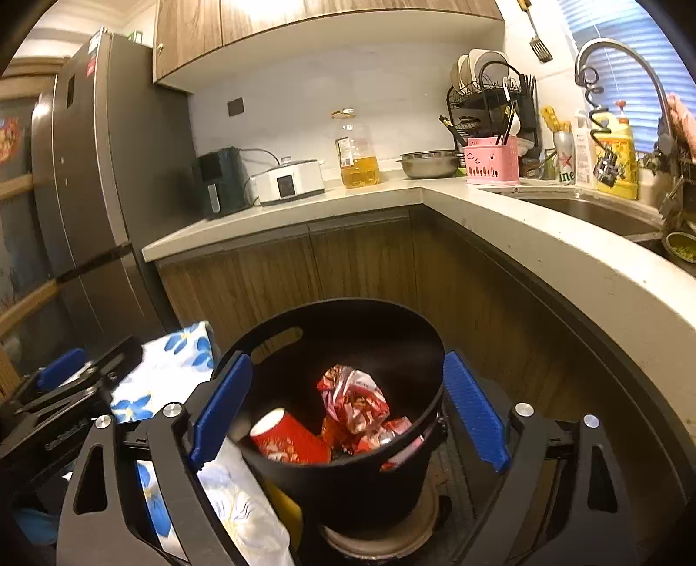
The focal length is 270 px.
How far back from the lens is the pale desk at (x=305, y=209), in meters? 0.726
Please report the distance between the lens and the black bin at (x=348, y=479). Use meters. 0.149
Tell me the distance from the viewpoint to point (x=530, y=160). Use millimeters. 728
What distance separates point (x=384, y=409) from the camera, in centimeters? 33.0
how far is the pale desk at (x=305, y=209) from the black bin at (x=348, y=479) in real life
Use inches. 26.8
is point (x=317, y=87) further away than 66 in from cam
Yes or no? No
